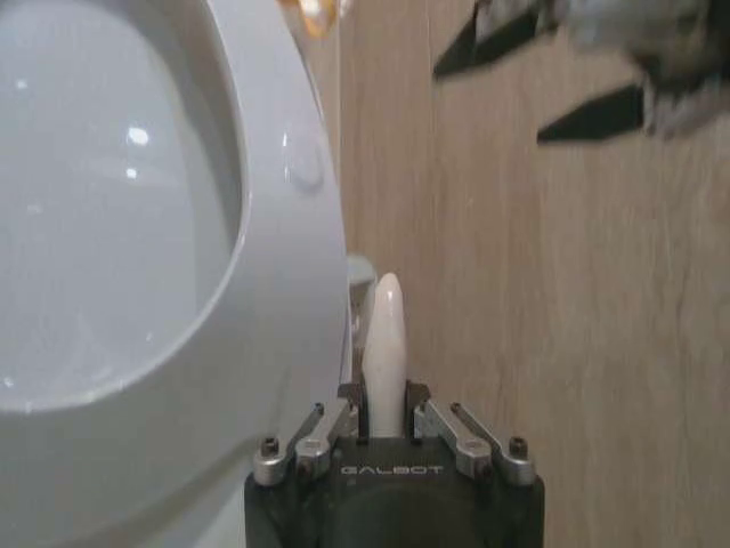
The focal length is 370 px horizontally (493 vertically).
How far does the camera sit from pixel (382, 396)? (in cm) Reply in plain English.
The z-distance from the camera to pixel (382, 396) is 17.0 cm.
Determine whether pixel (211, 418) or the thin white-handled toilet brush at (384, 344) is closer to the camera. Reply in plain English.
Pixel (211, 418) and the thin white-handled toilet brush at (384, 344) differ in depth, and the closer of them is the thin white-handled toilet brush at (384, 344).
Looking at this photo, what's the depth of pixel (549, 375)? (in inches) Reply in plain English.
Pixel (549, 375) lies at roughly 16.9 in from the camera.
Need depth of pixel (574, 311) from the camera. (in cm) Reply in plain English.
Seen from the camera, pixel (574, 311) lies at a depth of 41.2 cm.
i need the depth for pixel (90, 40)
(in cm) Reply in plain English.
The z-distance from the camera to pixel (90, 40) is 26.0 cm.
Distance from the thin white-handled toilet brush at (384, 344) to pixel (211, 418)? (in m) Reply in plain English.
The vector from pixel (211, 418) to the thin white-handled toilet brush at (384, 344) has a length of 0.123 m.
